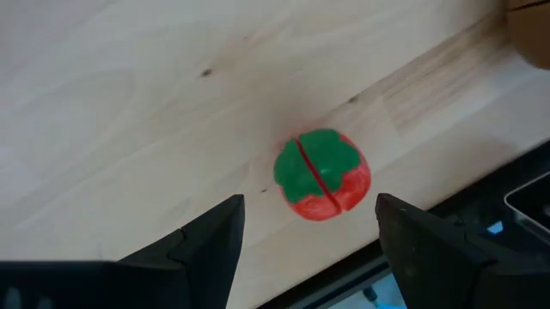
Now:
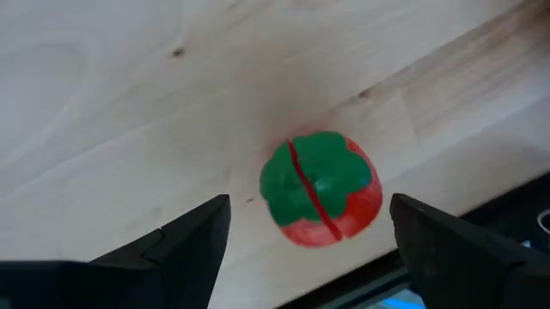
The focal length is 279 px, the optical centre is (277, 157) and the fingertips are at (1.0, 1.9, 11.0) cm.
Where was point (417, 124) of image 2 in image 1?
[397, 123]
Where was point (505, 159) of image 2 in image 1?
[475, 149]
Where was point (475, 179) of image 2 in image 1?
[452, 167]
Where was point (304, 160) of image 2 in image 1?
[308, 150]
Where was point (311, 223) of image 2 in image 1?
[317, 198]
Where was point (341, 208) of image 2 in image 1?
[339, 185]
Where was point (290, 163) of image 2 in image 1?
[298, 153]
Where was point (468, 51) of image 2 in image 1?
[432, 63]
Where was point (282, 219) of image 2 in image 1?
[293, 197]
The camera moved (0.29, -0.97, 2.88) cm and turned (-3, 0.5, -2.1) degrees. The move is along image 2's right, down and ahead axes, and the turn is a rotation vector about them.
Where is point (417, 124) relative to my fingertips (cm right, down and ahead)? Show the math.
Match in image 1: (397, 123)
Lens distortion: small
Without the rotation = (397, 123) rotated by (3, -0.5, 2.1) degrees = (396, 113)
Parallax in x = 396 - 417 = -21 px
Pixels from centre = 396 - 277 = 119 px
Depth = (focal length × move right - pixels from centre × move ahead) / parallax = (279 × 0.29 - 119 × 2.88) / (-21) = (80.91 - 342.72) / (-21) = -261.81 / (-21) = 12.5 cm
Right of the camera = (x - centre x) × depth / focal length = (417 - 277) × 12.5 / 279 = 6.3 cm
Down from the camera = (y - centre y) × depth / focal length = (124 - 157) × 12.5 / 279 = -1.5 cm
Offset = (right, down, depth) - fingertips = (6.3, -1.5, 12.5) - (1.0, 1.9, 11.0) = (5.3, -3.4, 1.5) cm
Between the fingers? no
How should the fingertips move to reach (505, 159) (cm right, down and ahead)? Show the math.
Match in image 1: (475, 149)
Lens distortion: small
Without the rotation = (475, 149) rotated by (3, -0.5, 2.1) degrees = (472, 142)
Parallax in x = 472 - 505 = -33 px
Pixels from centre = 472 - 277 = 195 px
Depth = (focal length × move right - pixels from centre × move ahead) / parallax = (279 × 0.29 - 195 × 2.88) / (-33) = (80.91 - 561.6) / (-33) = -480.69 / (-33) = 14.6 cm
Right of the camera ≈ 12.1 cm
Down from the camera ≈ 0.1 cm
Offset = (right, down, depth) - fingertips = (12.1, 0.1, 14.6) - (1.0, 1.9, 11.0) = (11.1, -1.8, 3.6) cm
Between the fingers? no
